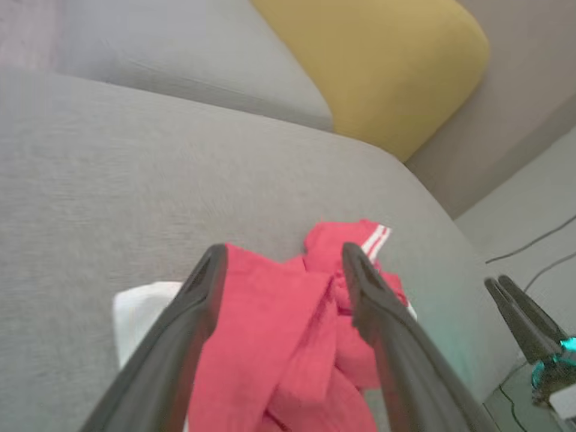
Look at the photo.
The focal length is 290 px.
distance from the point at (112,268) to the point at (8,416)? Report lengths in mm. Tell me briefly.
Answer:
Looks like 93 millimeters.
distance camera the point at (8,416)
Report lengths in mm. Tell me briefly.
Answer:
127 millimeters.
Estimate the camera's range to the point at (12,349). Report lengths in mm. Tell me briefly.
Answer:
About 143 millimeters.
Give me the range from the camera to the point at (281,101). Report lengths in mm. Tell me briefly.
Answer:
685 millimeters, roughly.
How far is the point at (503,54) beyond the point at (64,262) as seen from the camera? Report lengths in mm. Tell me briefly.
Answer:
Looks like 606 millimeters.
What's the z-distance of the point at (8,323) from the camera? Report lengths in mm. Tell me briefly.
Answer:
About 149 millimeters.
